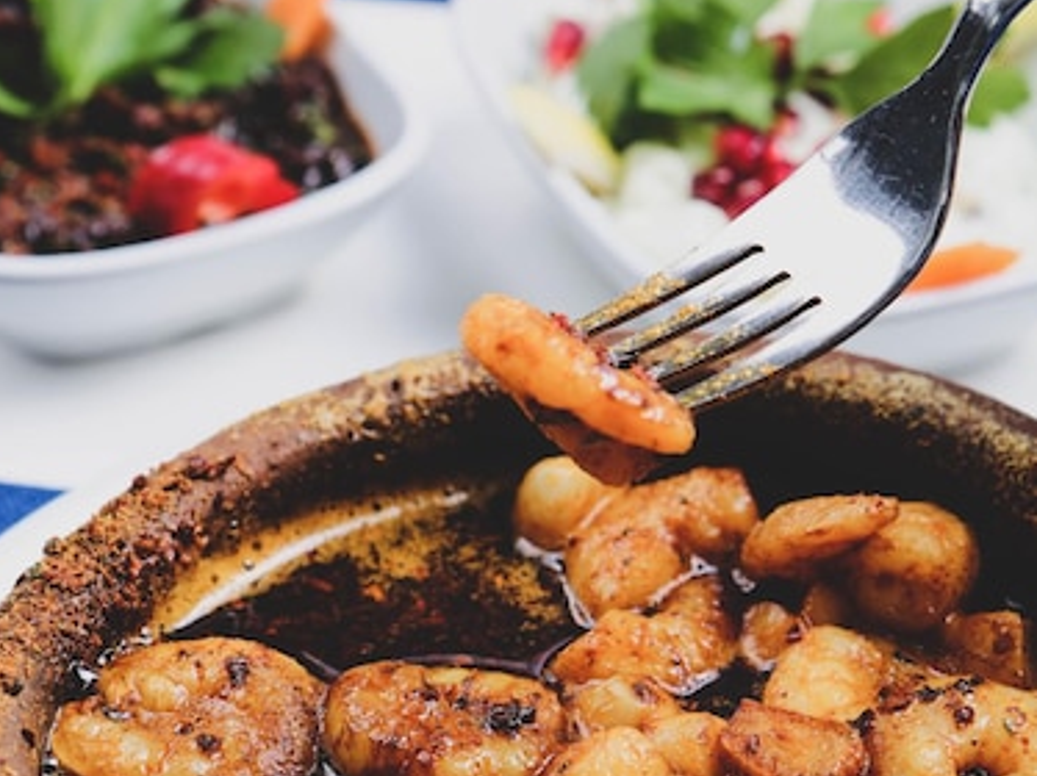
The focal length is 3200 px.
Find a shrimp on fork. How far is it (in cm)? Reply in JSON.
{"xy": [578, 389], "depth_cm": 43.5}
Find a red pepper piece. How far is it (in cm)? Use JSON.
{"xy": [203, 184], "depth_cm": 58.5}
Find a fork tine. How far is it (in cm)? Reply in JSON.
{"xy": [694, 314], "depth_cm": 45.7}
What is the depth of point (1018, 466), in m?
0.464
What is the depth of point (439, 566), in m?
0.481
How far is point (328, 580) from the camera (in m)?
0.478
